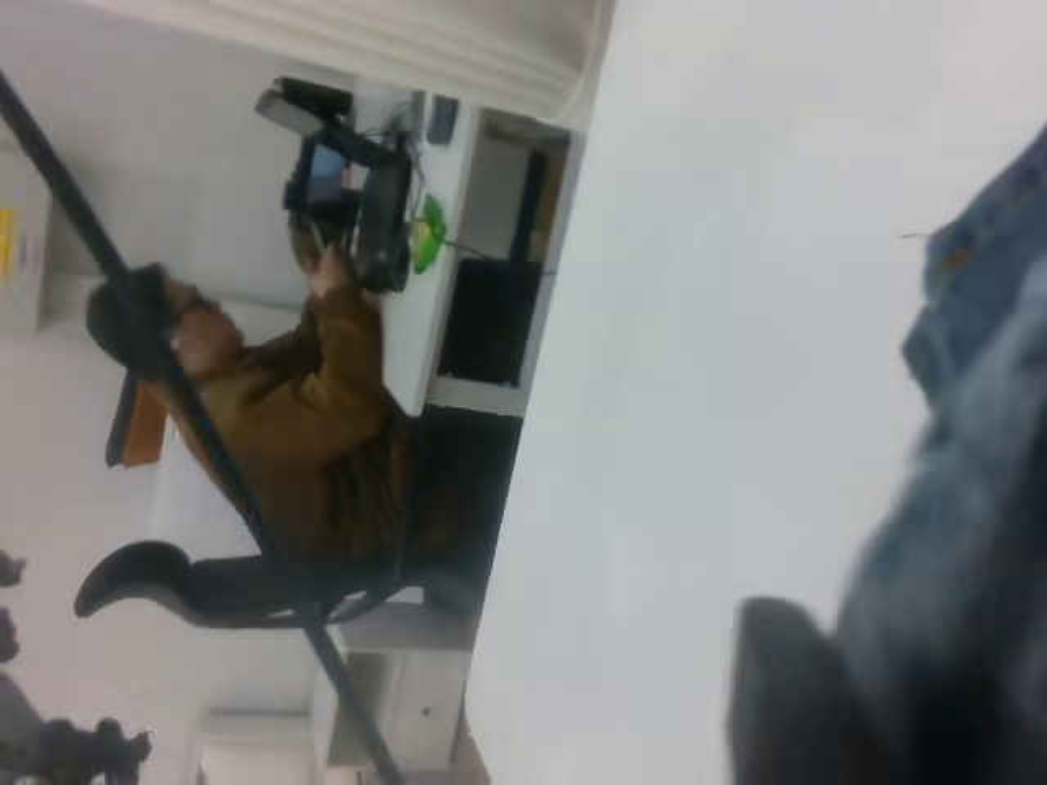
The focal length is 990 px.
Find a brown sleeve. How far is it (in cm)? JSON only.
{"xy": [314, 417], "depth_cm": 177.4}
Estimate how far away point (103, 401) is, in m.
3.008
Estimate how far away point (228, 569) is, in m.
2.078
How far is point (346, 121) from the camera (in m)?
2.513
